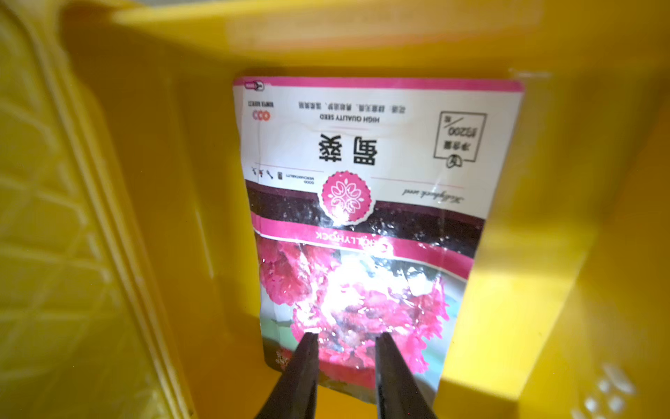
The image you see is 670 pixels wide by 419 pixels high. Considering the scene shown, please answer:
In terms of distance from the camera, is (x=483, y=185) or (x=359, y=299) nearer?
(x=483, y=185)

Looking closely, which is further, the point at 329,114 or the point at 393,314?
the point at 393,314

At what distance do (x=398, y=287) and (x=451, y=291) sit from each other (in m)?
0.02

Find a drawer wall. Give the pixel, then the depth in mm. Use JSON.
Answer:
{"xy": [543, 218], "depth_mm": 90}

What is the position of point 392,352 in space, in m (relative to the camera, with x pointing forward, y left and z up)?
(0.079, -0.017, -0.044)

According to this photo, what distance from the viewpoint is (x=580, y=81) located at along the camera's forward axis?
73mm

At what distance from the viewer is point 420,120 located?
87 mm

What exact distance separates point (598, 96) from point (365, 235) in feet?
0.29

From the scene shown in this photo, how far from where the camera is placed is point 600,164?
79mm

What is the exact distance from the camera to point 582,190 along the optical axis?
0.08 metres

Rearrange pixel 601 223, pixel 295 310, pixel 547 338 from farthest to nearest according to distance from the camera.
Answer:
pixel 295 310, pixel 547 338, pixel 601 223

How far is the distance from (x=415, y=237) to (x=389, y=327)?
0.05 meters

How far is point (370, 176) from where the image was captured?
0.326ft

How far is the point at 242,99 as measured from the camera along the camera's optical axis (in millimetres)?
106

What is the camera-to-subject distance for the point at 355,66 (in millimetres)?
92

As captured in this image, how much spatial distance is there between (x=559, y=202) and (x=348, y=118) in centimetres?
8.4

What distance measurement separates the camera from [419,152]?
0.297ft

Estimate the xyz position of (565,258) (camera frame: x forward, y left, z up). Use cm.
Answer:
(9.2, -8.8, -1.8)
